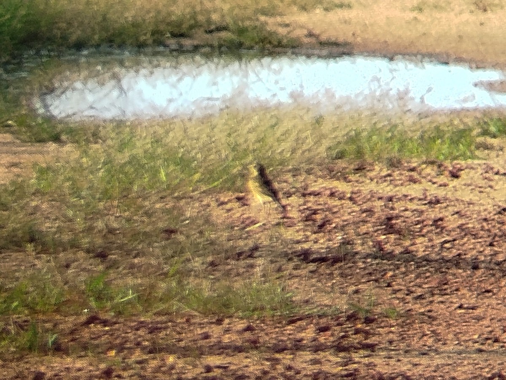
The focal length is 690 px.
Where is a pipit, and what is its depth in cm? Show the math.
Location: (262, 186)
Edge pixels: (249, 165), (283, 210)
Span in pixels = sqrt((283 - 249)^2 + (210 - 165)^2) = 56 px
Real span ≈ 15.5 cm
Depth = focal length * real span / span in pixels = 690 * 15.5 / 56 = 191.0 cm
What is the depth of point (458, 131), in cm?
198.8
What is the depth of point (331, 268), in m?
1.883
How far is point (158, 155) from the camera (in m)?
1.910
